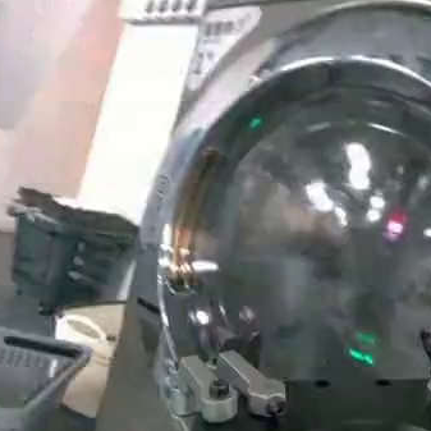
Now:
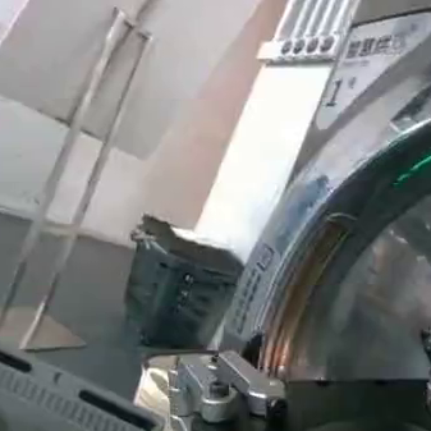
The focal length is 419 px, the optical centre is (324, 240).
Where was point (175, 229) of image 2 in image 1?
[58, 199]
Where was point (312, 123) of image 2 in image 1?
[185, 87]
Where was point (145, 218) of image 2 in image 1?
[22, 191]
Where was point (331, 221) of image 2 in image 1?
[207, 154]
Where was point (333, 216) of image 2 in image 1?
[208, 150]
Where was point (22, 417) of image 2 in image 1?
out of view
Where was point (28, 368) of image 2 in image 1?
out of view
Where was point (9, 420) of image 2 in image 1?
out of view
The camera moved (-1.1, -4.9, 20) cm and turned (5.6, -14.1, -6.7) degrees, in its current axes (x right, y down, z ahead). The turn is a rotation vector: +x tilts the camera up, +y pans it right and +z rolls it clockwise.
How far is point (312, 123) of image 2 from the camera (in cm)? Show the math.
Match in image 1: (185, 87)
Lens distortion: small
Corrected for the turn = (185, 87) rotated by (-5.6, 14.1, 6.7) degrees = (310, 129)
Parallax in y = 129 - 123 = 6 px, too small to triangulate
Depth ≈ 45.3 cm
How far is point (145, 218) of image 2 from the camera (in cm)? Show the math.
Match in image 1: (22, 191)
Lens distortion: too large to triangulate
Depth ≈ 180.2 cm
